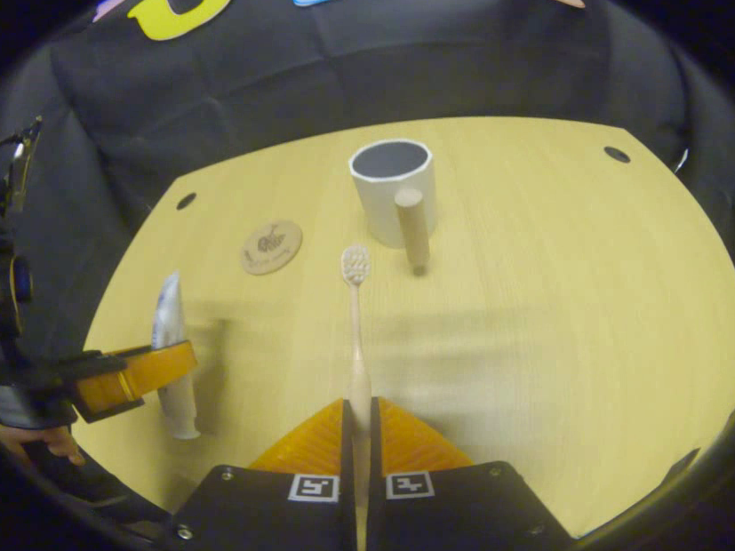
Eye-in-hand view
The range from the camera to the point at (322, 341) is 10.3in.
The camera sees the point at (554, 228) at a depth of 10.7in.
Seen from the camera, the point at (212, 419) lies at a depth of 9.1in.
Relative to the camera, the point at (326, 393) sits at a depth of 9.1in.
